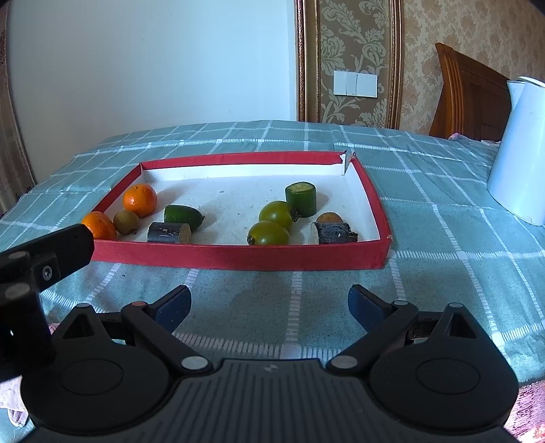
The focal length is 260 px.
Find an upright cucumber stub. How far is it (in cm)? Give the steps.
Position in the image: (300, 198)
Opposite edges: (297, 182), (307, 217)
Span in pixels = √((307 - 297)² + (217 - 182)²) = 36 px
Physical span ≈ 3.9 cm
Distance from the camera = focal length × physical span / span in pixels = 260 × 3.9 / 36 = 28.2 cm
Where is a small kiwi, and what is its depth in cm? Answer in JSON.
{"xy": [125, 222], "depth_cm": 24.7}
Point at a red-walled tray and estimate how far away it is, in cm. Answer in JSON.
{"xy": [238, 259], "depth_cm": 20.3}
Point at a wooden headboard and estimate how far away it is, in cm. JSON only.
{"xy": [467, 99], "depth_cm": 73.5}
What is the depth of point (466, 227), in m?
0.249
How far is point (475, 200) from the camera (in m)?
0.303
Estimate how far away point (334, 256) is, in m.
0.196
